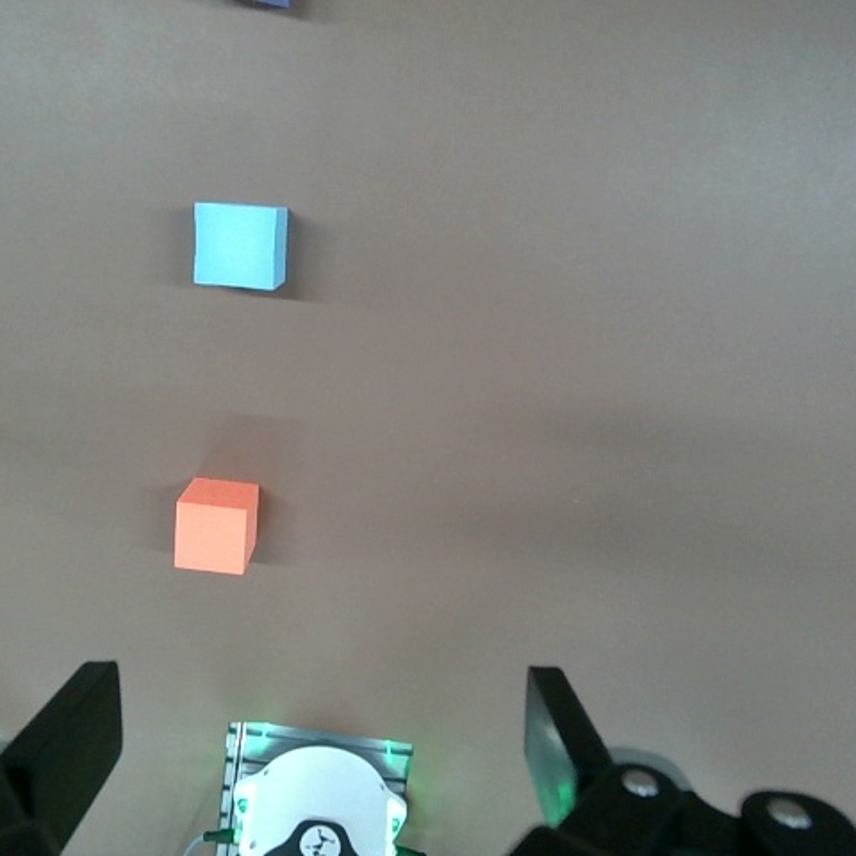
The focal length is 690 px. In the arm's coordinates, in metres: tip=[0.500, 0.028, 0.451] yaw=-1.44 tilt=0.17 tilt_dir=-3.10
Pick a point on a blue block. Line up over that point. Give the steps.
Blue block: pixel (239, 245)
Spot straight below the gripper: (365, 350)
Offset right in the image ≈ -0.091 m
Offset up in the image ≈ 0.091 m
Image right, in the arm's axes = (cos(yaw), sin(yaw)) = (cos(-1.44), sin(-1.44)) = (0.130, -0.991)
Image up, in the arm's axes = (-sin(yaw), cos(yaw)) = (0.991, 0.130)
Move = offset right × image right + offset up × image up = -0.091 × (0.130, -0.991) + 0.091 × (0.991, 0.130) = (0.078, 0.102) m
New position = tip + move = (0.500, 0.028) + (0.078, 0.102) = (0.578, 0.130) m
Length of the move = √(0.078² + 0.102²) = 0.128 m
Lined up before moving (within 0.02 m)? 0.128 ≥ 0.02, so no
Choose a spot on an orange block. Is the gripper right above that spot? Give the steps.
Orange block: pixel (216, 525)
Spot straight below the gripper: (365, 350)
Offset right in the image ≈ -0.126 m
Offset up in the image ≈ -0.139 m
Image right, in the arm's axes = (cos(yaw), sin(yaw)) = (cos(-1.44), sin(-1.44)) = (0.130, -0.991)
Image up, in the arm's axes = (-sin(yaw), cos(yaw)) = (0.991, 0.130)
Move = offset right × image right + offset up × image up = -0.126 × (0.130, -0.991) + (-0.139) × (0.991, 0.130) = (-0.154, 0.107) m
New position = tip + move = (0.500, 0.028) + (-0.154, 0.107) = (0.346, 0.135) m
Length of the move = √((-0.154)² + 0.107²) = 0.188 m
Lined up (within 0.02 m)? 0.188 ≥ 0.02, so no
